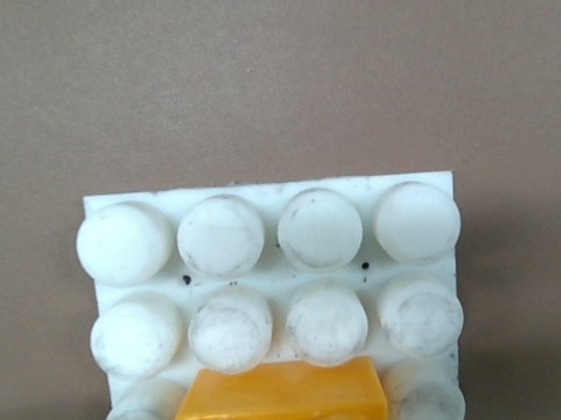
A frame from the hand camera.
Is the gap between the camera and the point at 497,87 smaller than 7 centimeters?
No
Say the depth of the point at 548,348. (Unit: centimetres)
19.2 centimeters
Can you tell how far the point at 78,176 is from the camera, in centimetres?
19.1 centimeters
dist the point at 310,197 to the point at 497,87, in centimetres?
7.8 centimeters
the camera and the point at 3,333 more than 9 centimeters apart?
Yes
